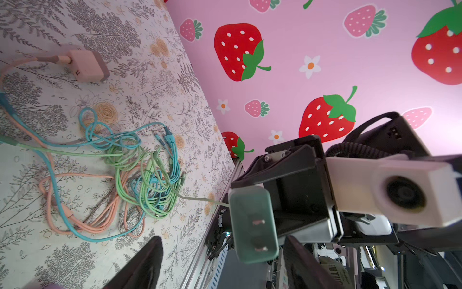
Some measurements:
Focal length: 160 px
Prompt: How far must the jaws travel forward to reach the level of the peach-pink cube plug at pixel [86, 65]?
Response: 230 mm

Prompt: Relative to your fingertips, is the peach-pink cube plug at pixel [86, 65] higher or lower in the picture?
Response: higher

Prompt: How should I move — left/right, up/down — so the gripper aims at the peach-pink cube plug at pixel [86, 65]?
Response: 225 mm left; 85 mm up

